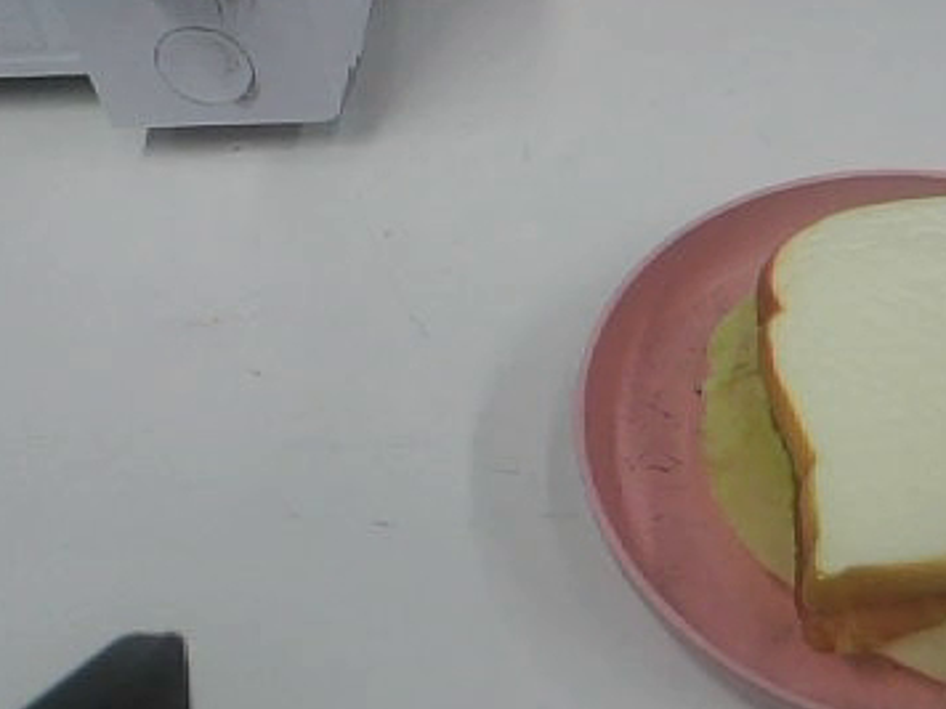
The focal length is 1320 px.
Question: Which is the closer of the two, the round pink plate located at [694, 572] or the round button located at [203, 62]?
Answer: the round pink plate

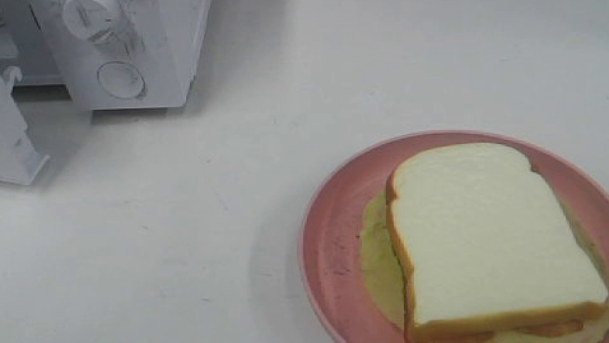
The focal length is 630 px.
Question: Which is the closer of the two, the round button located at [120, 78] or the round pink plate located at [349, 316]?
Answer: the round pink plate

